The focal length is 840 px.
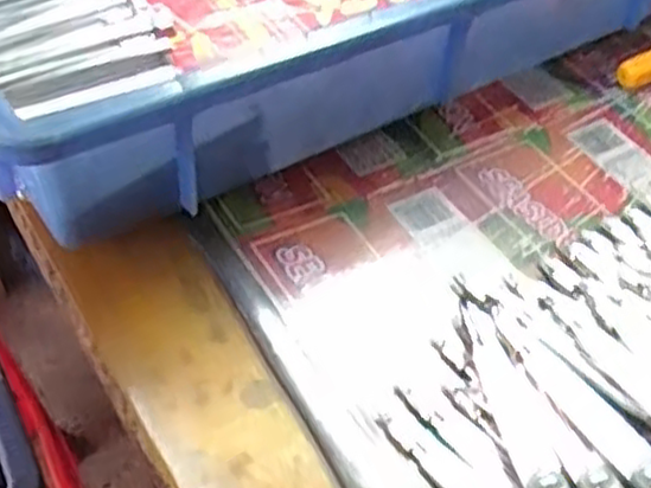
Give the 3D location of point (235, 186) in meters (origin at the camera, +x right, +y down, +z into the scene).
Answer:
(-0.042, -0.027, 0.395)

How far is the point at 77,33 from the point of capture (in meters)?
0.440

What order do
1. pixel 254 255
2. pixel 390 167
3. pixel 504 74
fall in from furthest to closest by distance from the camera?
pixel 504 74 > pixel 390 167 > pixel 254 255

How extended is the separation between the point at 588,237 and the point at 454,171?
7.4 centimetres

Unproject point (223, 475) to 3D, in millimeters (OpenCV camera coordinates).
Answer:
(-36, 81, 297)

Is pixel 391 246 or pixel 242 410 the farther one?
pixel 391 246

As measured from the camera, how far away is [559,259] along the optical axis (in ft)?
1.199

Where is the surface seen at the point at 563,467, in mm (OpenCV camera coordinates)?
(82, 77, 283)

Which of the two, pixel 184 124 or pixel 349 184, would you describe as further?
pixel 349 184

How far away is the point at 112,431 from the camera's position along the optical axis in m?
0.989

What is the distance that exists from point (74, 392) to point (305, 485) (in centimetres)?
79.7

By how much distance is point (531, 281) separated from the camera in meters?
0.359

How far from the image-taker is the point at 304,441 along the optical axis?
307 mm

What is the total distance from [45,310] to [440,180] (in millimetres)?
810

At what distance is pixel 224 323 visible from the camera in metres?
0.345

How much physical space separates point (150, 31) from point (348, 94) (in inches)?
5.03

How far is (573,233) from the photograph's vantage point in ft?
1.267

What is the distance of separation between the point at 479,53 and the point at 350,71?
0.284 ft

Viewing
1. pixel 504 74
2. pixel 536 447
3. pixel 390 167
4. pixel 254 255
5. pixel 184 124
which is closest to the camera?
pixel 536 447

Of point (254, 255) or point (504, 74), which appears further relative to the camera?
point (504, 74)

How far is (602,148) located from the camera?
428 millimetres

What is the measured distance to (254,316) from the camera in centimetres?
34.4
